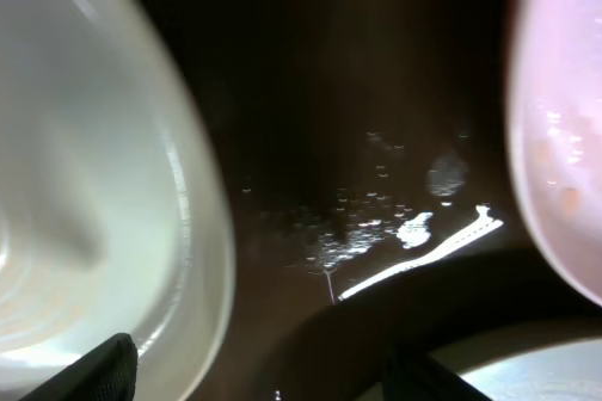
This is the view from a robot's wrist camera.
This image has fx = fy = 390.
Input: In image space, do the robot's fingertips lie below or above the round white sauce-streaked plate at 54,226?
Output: below
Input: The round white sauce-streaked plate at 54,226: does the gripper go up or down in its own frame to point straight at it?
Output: up
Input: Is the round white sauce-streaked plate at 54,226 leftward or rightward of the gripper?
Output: left
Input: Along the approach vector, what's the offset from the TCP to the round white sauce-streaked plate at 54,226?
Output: 28 millimeters
